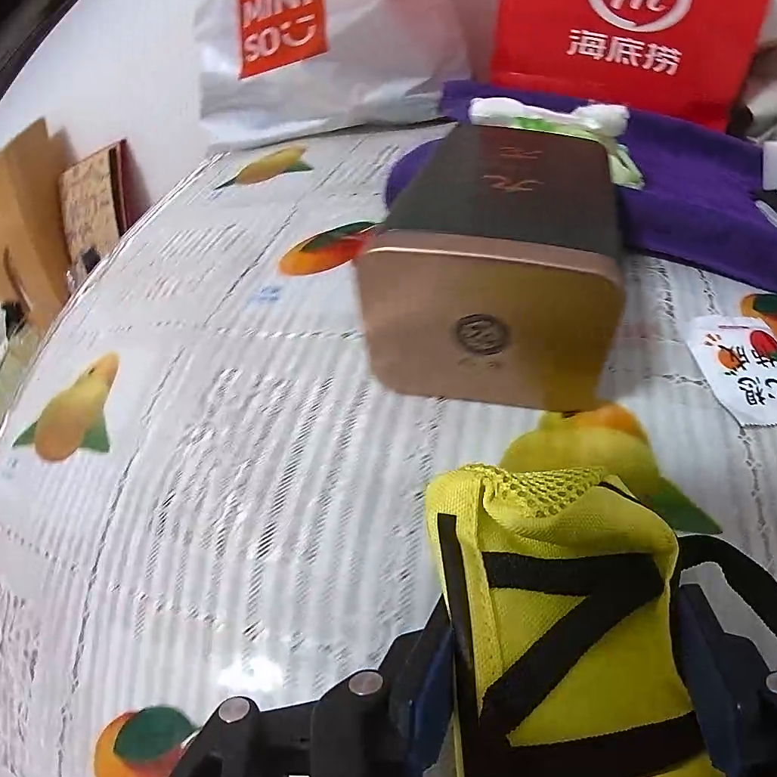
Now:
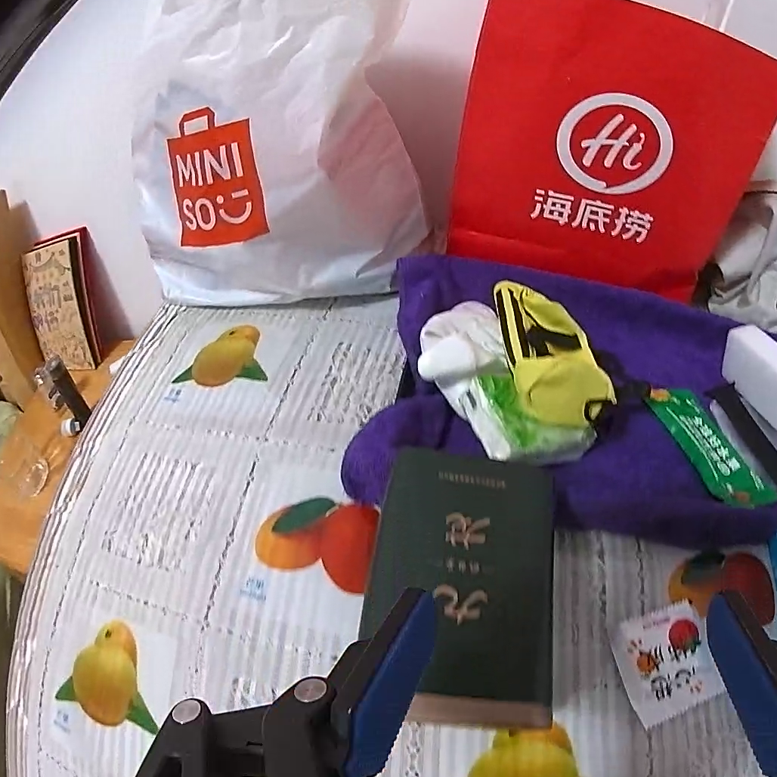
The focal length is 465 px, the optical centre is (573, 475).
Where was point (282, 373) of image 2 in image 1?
[327, 165]
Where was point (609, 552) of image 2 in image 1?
[671, 273]
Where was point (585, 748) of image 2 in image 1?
[666, 442]
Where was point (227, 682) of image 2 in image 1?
[209, 375]
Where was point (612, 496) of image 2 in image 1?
[669, 201]
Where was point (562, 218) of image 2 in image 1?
[597, 53]
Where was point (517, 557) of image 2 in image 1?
[576, 171]
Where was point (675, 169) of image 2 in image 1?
[695, 11]
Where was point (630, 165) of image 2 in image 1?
[655, 7]
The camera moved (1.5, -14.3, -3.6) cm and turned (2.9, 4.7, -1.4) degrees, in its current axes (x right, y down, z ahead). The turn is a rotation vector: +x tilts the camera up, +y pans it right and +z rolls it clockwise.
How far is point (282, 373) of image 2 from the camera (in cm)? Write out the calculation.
Match in image 1: (327, 165)
Lens distortion: too large to triangulate
Depth ≈ 27.7 cm
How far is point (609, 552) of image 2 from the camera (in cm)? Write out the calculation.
Match in image 1: (671, 273)
Lens distortion: too large to triangulate
Depth ≈ 27.6 cm
